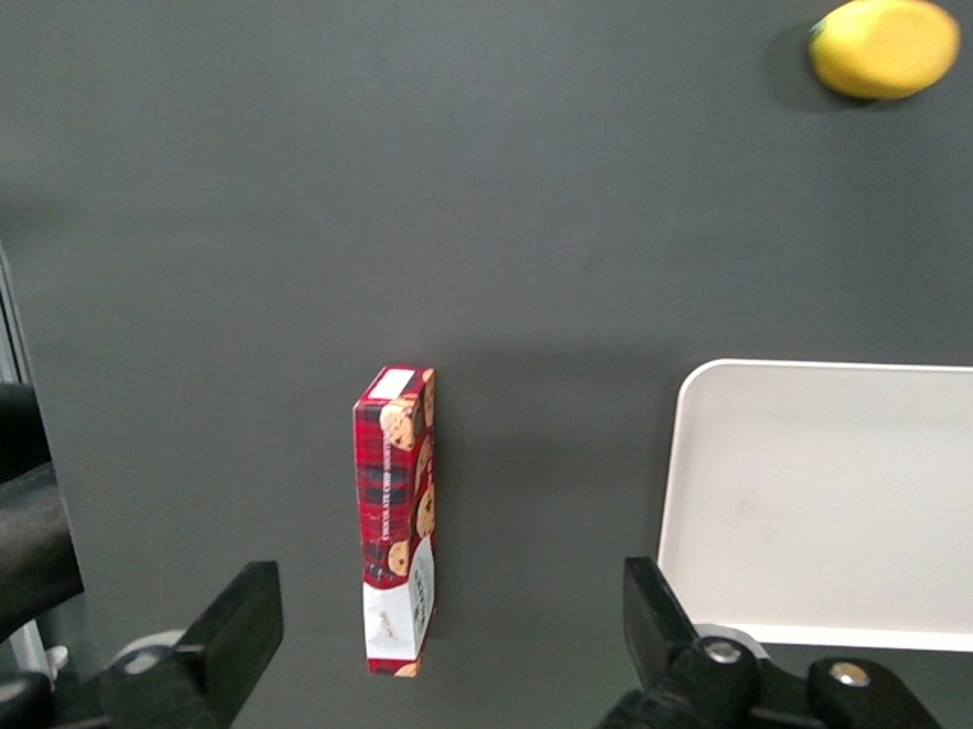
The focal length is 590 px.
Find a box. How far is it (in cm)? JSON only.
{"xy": [397, 409], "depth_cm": 40.1}
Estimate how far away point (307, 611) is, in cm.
55.7
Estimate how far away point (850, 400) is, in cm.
46.9
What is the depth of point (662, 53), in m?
0.403
